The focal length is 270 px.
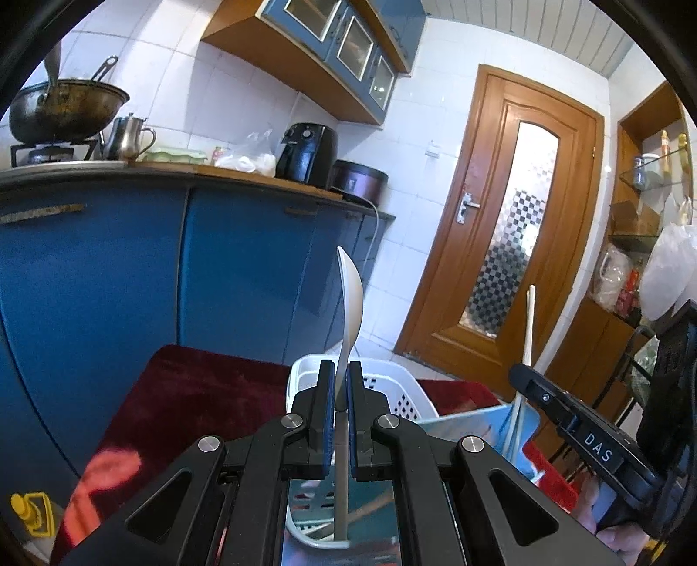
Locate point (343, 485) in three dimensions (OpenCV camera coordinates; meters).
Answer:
(0.000, 0.088, 0.105)

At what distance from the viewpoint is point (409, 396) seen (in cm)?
25.2

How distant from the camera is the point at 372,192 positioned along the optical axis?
129.4 cm

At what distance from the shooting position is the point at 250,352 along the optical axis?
79.2 centimetres

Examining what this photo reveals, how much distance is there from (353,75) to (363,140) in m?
0.556

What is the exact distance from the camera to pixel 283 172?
0.968 meters

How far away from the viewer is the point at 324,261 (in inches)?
39.68

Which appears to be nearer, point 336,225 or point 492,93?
point 336,225

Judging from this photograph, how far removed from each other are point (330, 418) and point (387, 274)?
1.534 m

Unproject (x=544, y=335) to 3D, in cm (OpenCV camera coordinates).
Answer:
(116.9, 21.9, 122.8)

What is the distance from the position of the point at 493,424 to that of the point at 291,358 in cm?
97.9

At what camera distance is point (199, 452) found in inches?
2.40

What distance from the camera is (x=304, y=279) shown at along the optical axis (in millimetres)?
925

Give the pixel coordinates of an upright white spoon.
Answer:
(349, 300)

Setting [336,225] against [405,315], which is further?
[405,315]

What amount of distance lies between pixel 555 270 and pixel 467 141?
2.858 ft

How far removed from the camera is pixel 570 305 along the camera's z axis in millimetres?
1108

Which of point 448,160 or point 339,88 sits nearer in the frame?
point 339,88
